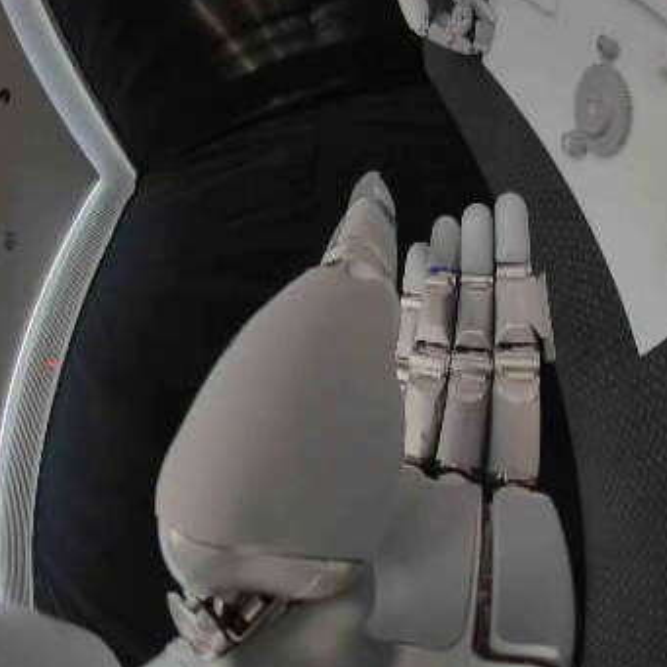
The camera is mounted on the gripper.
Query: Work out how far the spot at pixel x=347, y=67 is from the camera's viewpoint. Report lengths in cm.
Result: 113.8 cm
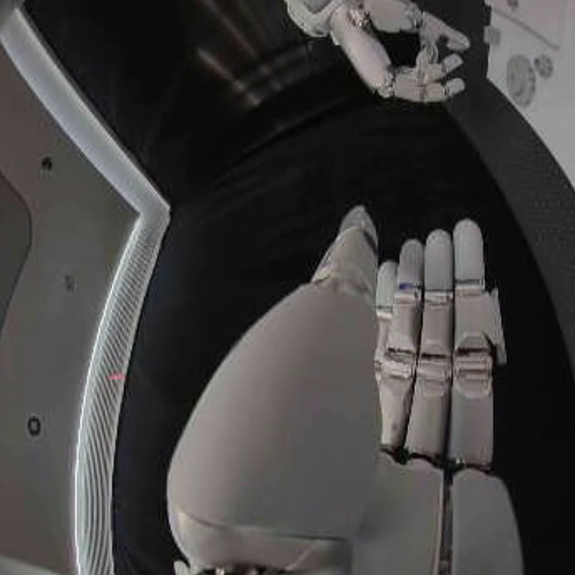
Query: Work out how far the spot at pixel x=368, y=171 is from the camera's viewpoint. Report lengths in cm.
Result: 96.6 cm
